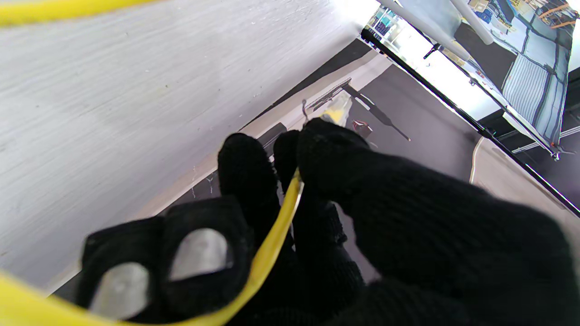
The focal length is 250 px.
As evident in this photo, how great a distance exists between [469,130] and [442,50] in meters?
0.639

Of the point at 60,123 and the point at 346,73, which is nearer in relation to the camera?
the point at 60,123

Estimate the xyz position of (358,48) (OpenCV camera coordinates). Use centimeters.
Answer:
(25.3, -40.7, 86.7)

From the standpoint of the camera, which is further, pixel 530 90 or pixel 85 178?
pixel 530 90

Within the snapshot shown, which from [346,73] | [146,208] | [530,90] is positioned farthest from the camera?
[530,90]

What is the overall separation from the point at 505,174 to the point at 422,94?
0.393 meters

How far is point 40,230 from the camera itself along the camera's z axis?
8.83 inches

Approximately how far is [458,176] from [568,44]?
2116 millimetres

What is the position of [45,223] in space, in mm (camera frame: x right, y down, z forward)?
(-220, 55, 222)

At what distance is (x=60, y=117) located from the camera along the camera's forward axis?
0.156m

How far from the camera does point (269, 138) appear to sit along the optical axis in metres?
0.561

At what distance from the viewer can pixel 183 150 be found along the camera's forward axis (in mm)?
359

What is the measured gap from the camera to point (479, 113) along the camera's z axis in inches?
56.89

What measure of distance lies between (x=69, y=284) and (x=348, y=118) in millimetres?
662

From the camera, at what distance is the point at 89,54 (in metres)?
0.141

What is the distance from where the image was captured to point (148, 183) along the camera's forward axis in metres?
0.345

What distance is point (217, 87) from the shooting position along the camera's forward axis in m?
0.300

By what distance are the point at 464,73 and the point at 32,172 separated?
165.2 cm

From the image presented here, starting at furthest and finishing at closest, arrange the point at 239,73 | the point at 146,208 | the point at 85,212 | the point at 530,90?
the point at 530,90, the point at 146,208, the point at 239,73, the point at 85,212

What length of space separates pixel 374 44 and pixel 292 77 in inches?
20.83

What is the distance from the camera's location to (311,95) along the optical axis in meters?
0.671

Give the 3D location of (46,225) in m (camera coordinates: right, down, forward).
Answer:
(-0.223, 0.058, 0.226)

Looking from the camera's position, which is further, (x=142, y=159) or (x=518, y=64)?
(x=518, y=64)
